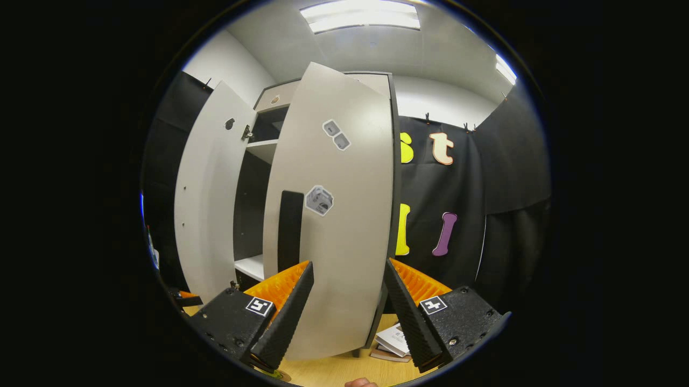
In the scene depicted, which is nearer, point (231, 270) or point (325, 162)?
point (325, 162)

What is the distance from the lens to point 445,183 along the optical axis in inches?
28.93

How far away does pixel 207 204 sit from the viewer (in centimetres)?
32.2

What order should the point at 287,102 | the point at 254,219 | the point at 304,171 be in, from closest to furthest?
the point at 304,171 → the point at 287,102 → the point at 254,219

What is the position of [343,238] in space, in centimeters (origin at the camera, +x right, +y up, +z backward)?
(-0.2, -6.4, -27.8)

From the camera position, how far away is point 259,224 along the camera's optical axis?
61.2cm

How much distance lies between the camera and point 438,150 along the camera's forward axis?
0.74 m

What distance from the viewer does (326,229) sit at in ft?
0.89

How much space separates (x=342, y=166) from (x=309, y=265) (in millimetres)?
201

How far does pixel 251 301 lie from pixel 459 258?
1.00 meters

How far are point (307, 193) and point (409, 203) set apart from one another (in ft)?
2.04

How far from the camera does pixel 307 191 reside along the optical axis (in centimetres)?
26.6

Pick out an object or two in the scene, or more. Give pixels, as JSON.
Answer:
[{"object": "black handle", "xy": [291, 231]}]

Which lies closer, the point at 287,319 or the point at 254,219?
the point at 287,319

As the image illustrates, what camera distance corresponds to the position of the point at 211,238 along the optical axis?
0.34 meters

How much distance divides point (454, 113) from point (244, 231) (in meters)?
1.43

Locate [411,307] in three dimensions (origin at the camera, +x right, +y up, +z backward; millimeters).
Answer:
(40, -69, -71)

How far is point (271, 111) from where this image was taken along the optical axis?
1.419 feet
